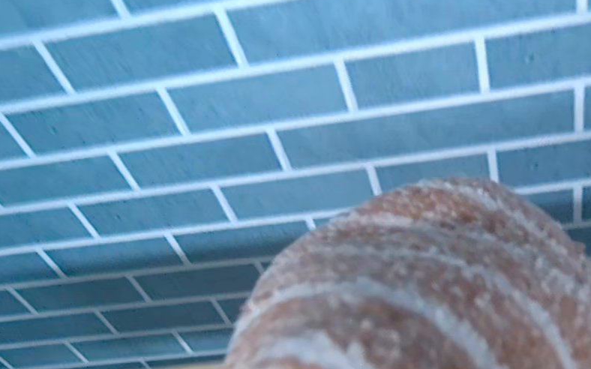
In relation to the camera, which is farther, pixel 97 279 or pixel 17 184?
pixel 97 279

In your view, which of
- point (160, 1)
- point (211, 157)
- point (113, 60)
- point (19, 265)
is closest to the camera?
point (160, 1)

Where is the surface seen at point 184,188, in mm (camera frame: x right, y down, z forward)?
(-80, 4, 438)

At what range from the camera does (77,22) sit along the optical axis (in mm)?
367

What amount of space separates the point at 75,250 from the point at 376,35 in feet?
1.096

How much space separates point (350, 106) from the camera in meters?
0.356

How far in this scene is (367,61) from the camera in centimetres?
33.4

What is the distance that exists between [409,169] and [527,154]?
0.090 m

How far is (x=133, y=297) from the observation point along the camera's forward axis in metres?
0.543

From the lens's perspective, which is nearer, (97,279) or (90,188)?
(90,188)

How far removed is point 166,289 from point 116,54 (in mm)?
228

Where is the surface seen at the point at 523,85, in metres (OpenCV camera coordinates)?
(0.152, -0.062, 0.314)

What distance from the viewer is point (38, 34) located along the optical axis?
37.9cm

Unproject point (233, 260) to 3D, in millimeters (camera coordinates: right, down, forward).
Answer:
(-48, 65, 482)

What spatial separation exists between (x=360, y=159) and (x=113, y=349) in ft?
1.220

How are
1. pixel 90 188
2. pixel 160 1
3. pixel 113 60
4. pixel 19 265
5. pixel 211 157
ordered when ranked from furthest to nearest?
pixel 19 265 → pixel 90 188 → pixel 211 157 → pixel 113 60 → pixel 160 1

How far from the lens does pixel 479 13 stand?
0.296m

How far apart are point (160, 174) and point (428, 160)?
207 millimetres

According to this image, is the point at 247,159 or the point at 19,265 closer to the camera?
the point at 247,159

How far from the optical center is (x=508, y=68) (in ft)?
1.020

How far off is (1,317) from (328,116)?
16.55 inches

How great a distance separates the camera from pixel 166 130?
40.6 cm

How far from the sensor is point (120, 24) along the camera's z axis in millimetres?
360
